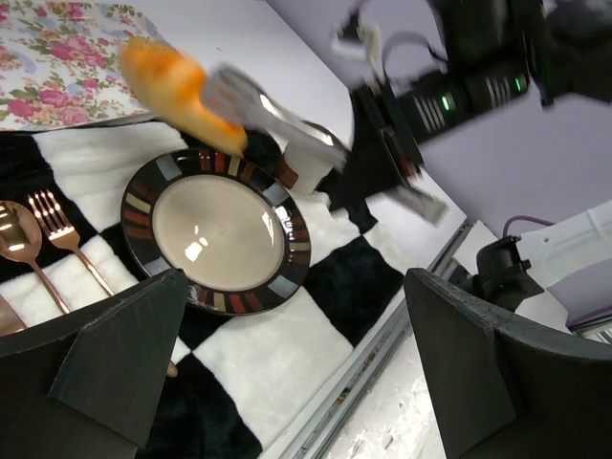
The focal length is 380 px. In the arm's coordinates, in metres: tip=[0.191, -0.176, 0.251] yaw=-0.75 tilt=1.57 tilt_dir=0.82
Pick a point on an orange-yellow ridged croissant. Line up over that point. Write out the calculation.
Orange-yellow ridged croissant: pixel (166, 80)
Spot straight below the gripper: (164, 409)
Offset right in the image ≈ -0.084 m
Offset up in the image ≈ 0.256 m
Image right, in the arm's axes = (cos(yaw), sin(yaw)) = (cos(-0.75), sin(-0.75)) = (0.732, -0.682)
Image up, in the arm's axes = (-sin(yaw), cos(yaw)) = (0.682, 0.732)
Move = offset right · image right + offset up · image up = -0.084 · (0.732, -0.682) + 0.256 · (0.682, 0.732) = (0.113, 0.245) m
Target = tip + move = (0.191, -0.176) + (0.113, 0.245) = (0.304, 0.069) m
Length of the move = √(0.113² + 0.245²) = 0.270 m
Already lined up (within 0.02 m)? 0.270 ≥ 0.02, so no
